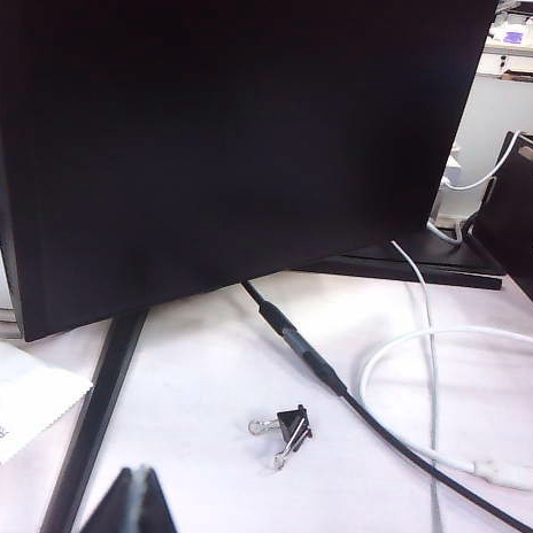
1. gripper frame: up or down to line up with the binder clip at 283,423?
down
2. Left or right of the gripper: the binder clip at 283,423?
right
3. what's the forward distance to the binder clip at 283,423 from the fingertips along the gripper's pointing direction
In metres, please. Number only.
0.156
